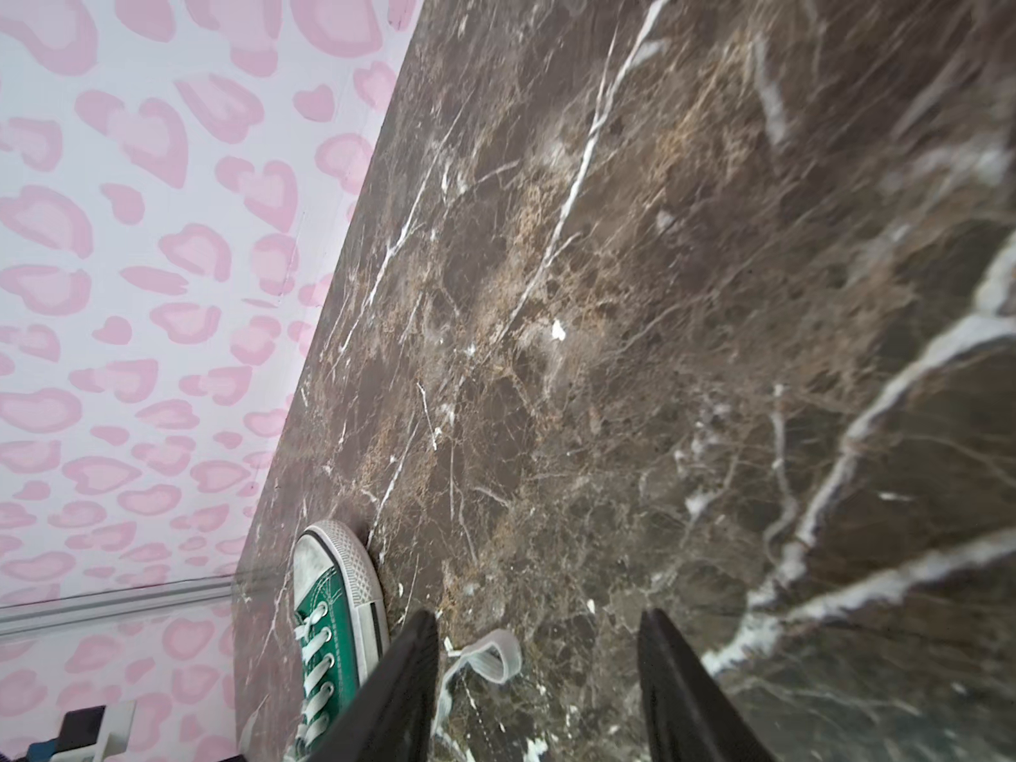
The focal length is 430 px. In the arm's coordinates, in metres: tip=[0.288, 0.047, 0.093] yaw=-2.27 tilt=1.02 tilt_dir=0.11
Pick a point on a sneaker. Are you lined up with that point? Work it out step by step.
Sneaker: pixel (338, 596)
Going straight down, the gripper lands at: (716, 571)
Error right in the image ≈ -0.278 m
Error up in the image ≈ -0.058 m
Image right, in the arm's axes = (cos(yaw), sin(yaw)) = (cos(-2.27), sin(-2.27)) = (-0.644, -0.765)
Image up, in the arm's axes = (-sin(yaw), cos(yaw)) = (0.765, -0.644)
Move = error right × image right + error up × image up = -0.278 × (-0.644, -0.765) + (-0.058) × (0.765, -0.644) = (0.135, 0.250) m
Goal = tip + move = (0.288, 0.047) + (0.135, 0.250) = (0.423, 0.297) m
Distance to move = √(0.135² + 0.250²) = 0.284 m
Lined up (within 0.02 m)? 0.284 ≥ 0.02, so no
